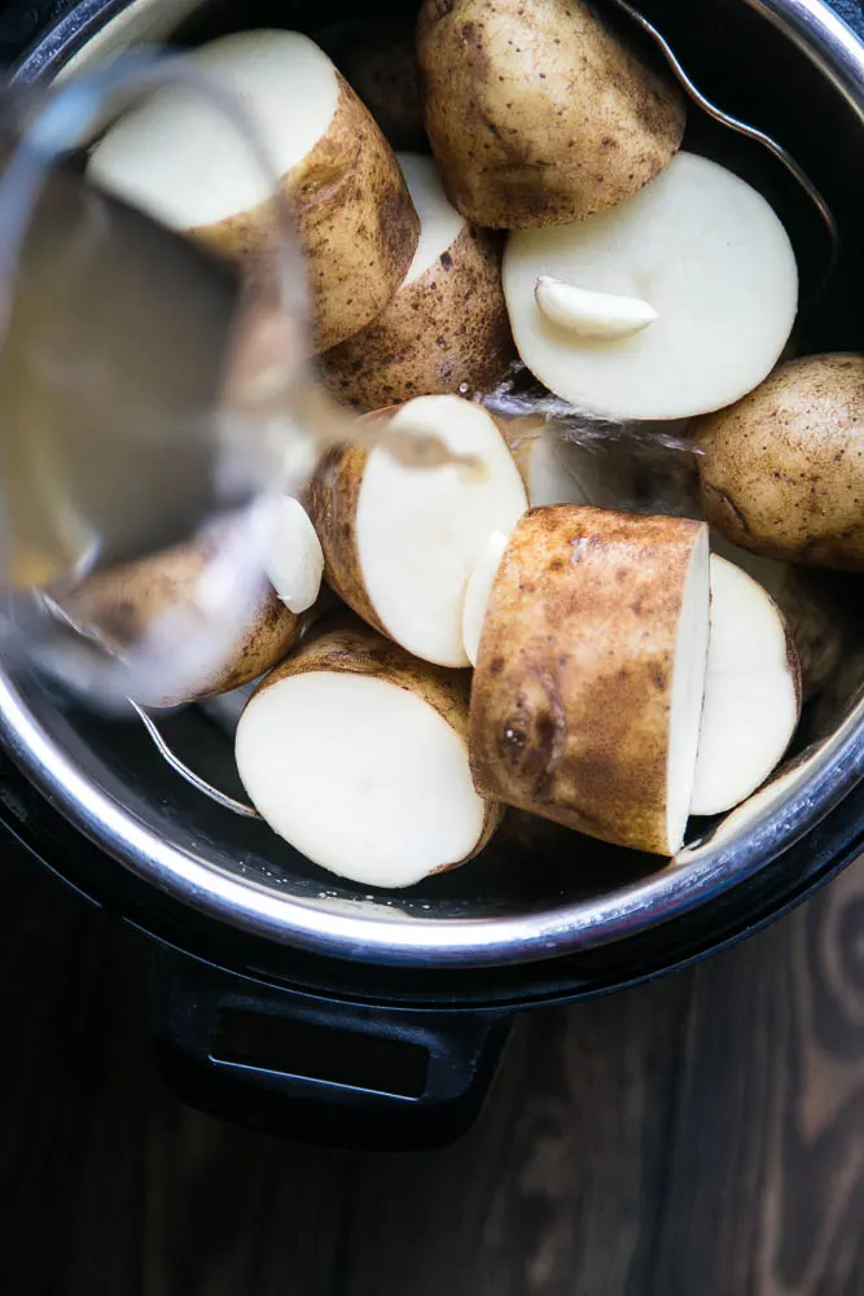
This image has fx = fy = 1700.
So how long's the potato at pixel (596, 673)?
around 7.1 cm
What size is the peeled garlic clove at pixel (591, 310) along its longest edge?
around 2.9 cm
Looking at the peeled garlic clove at pixel (591, 310), how wide is it?
around 1.0 cm
Looking at this photo, what's the depth of the potato at pixel (596, 673)?
around 36.5 cm
